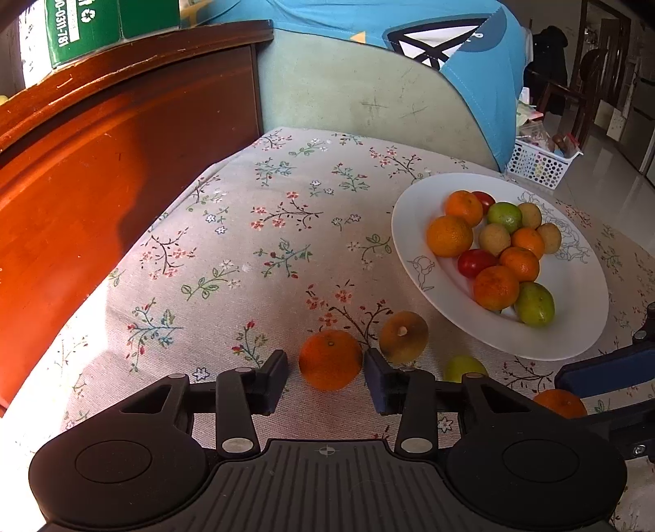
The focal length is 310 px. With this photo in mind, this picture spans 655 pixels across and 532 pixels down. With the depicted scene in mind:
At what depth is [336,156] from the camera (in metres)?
0.316

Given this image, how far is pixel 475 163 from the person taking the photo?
0.312 m

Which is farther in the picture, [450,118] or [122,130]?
[450,118]

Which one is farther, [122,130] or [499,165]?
[499,165]

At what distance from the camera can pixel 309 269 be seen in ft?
0.709

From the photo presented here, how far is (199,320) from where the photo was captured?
0.613 feet

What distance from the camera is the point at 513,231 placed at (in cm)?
21.4

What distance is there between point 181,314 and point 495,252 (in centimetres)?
22.6

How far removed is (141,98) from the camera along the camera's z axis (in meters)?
0.187

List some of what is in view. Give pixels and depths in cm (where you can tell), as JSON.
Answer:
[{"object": "red-brown wooden cabinet", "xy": [102, 172], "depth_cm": 18.5}, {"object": "green fruit", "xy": [465, 367]}, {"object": "white basket", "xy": [540, 164], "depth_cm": 92.1}, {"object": "blue garment", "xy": [409, 49], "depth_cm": 24.6}, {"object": "brown fruit", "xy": [403, 337], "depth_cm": 15.5}, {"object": "white plate", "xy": [573, 323], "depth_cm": 16.9}]

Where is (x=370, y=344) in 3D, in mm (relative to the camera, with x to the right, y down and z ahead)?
(25, 36, 177)

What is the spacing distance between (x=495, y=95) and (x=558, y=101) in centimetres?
224.3

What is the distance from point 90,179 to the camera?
175mm

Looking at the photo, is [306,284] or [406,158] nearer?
[306,284]

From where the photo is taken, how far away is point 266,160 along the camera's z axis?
0.314 meters

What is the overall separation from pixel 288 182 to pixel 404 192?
112 mm

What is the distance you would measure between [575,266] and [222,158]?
1.268 feet

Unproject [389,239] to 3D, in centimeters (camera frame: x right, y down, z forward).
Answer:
(4.8, -3.4, 23.5)
